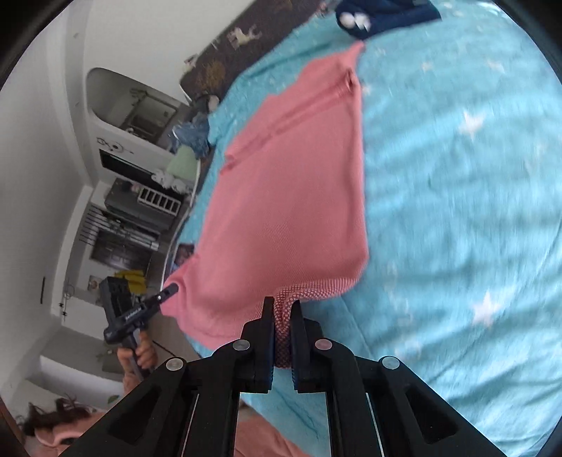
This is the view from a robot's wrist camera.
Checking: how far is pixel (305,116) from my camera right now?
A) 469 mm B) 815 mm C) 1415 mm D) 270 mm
D
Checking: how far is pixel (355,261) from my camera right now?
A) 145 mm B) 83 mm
A
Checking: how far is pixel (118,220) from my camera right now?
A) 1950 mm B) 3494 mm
B
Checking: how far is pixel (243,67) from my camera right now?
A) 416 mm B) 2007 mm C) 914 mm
C
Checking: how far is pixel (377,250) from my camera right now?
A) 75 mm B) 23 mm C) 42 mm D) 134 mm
D
